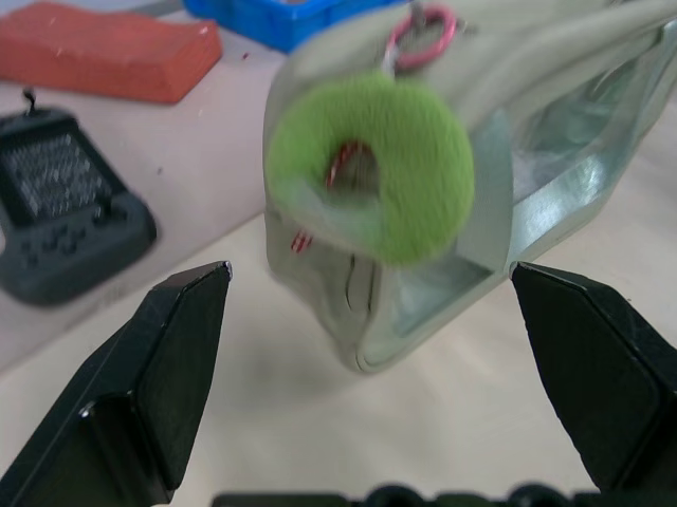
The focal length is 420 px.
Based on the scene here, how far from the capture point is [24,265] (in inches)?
9.20

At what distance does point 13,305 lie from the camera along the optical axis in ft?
0.846

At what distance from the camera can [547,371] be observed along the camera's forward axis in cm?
8.9

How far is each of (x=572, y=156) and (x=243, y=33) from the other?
41.3 centimetres

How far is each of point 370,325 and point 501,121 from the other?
0.100 metres

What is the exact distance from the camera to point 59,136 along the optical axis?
33.5 centimetres

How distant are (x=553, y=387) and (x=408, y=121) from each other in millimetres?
70

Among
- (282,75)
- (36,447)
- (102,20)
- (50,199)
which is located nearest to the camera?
(36,447)

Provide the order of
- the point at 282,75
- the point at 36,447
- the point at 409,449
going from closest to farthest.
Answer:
the point at 36,447 < the point at 282,75 < the point at 409,449

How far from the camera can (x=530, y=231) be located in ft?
0.727

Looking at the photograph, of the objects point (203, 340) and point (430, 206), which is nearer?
point (203, 340)

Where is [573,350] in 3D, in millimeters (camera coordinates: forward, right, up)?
(79, 45, -18)

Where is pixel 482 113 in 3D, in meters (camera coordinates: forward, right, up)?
(0.130, 0.045, 0.045)

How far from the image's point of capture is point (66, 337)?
0.800ft

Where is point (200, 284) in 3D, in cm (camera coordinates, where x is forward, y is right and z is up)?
(8.3, -2.8, -0.6)

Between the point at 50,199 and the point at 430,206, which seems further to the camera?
the point at 50,199

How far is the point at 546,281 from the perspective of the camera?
91 millimetres

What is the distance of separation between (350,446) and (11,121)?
366 millimetres

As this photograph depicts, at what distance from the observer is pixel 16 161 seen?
31.2 cm

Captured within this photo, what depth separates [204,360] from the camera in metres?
0.084

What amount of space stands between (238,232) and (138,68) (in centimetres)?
22.2

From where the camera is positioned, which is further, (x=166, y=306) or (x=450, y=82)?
(x=450, y=82)

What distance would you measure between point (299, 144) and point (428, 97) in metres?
0.038
